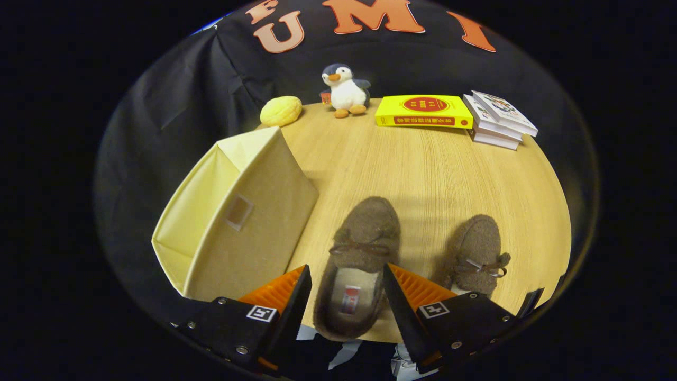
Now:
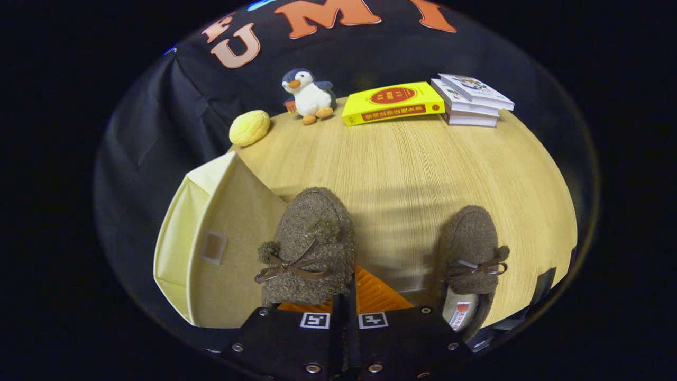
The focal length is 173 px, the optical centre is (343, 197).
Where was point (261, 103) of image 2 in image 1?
[294, 91]
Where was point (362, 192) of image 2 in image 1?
[384, 188]
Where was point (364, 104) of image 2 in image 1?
[397, 108]
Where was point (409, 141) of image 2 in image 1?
[434, 149]
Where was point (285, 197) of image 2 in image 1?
[312, 180]
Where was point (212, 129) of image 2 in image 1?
[241, 107]
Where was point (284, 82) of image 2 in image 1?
[325, 74]
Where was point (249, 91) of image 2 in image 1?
[285, 77]
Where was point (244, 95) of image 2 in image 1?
[278, 80]
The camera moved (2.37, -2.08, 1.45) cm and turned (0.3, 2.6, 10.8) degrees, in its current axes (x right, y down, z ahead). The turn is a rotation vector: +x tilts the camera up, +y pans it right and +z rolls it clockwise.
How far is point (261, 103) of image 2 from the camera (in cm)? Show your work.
Same point in image 1: (294, 91)
Lens distortion: too large to triangulate
Depth ≈ 75.1 cm
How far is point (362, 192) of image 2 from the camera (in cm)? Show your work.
Same point in image 1: (384, 188)
Lens distortion: small
Corrected for the turn = (384, 188) rotated by (-0.3, -2.6, -10.8) degrees = (374, 182)
Shift in x = 374 - 362 = 12 px
Pixels from centre = 374 - 343 = 31 px
Depth = (focal length × move right - pixels from centre × move ahead) / shift = (173 × 2.37 - 31 × 1.45) / 12 = (410.01 - 44.95) / 12 = 365.06 / 12 = 30.4 cm
